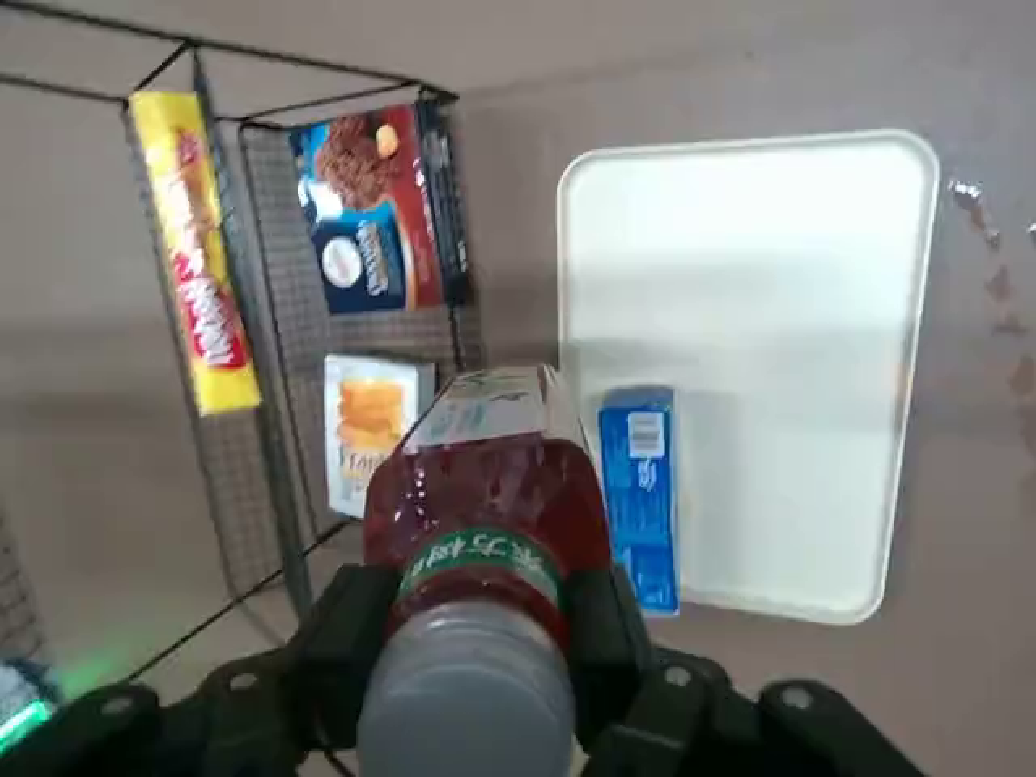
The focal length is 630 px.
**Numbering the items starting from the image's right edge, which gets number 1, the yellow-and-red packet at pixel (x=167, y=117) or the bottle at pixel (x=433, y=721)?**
the bottle

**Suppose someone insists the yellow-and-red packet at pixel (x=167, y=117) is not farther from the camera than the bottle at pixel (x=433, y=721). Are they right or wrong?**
wrong

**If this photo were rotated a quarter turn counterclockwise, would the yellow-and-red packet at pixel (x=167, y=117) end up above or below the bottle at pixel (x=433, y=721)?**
below

